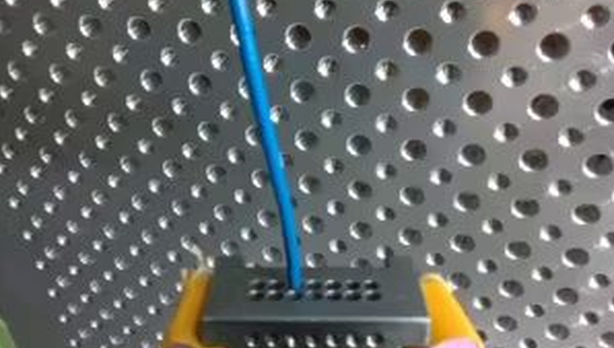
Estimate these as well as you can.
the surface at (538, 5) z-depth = 18.5cm
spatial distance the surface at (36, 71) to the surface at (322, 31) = 12.1cm
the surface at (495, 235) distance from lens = 23.4cm
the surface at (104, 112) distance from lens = 25.4cm
